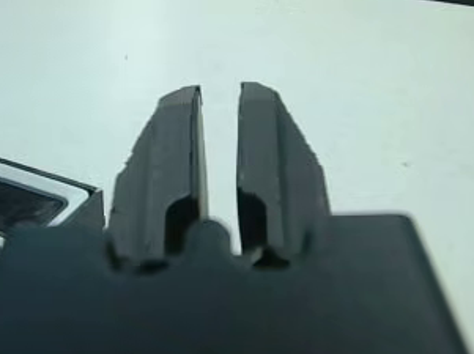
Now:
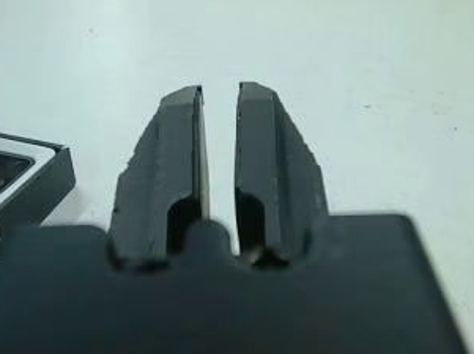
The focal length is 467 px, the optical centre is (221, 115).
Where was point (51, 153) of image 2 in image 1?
[84, 195]
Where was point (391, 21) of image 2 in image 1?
[427, 69]
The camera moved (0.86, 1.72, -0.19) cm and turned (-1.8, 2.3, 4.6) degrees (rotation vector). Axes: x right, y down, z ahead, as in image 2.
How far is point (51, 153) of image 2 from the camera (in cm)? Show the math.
In image 1: (84, 195)
Lens distortion: small
Corrected for the turn = (84, 195) rotated by (1.8, -2.3, -4.6) degrees = (71, 192)
Parallax in y = 192 - 153 = 39 px
Pixels from centre = 192 - 115 = 77 px
Depth = (focal length * move down - pixels from centre * move ahead) / parallax = (467 * 1.72 - 77 * (-0.19)) / 39 = (803.24 - (-14.63)) / 39 = 817.87 / 39 = 21.0 cm
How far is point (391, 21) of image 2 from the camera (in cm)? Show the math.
In image 1: (427, 69)
Lens distortion: small
Corrected for the turn = (427, 69) rotated by (1.8, -2.3, -4.6) degrees = (401, 40)
Parallax in y = 40 - 21 = 19 px
Pixels from centre = 40 - 115 = -75 px
Depth = (focal length * move down - pixels from centre * move ahead) / parallax = (467 * 1.72 - (-75) * (-0.19)) / 19 = (803.24 - 14.25) / 19 = 788.99 / 19 = 41.5 cm
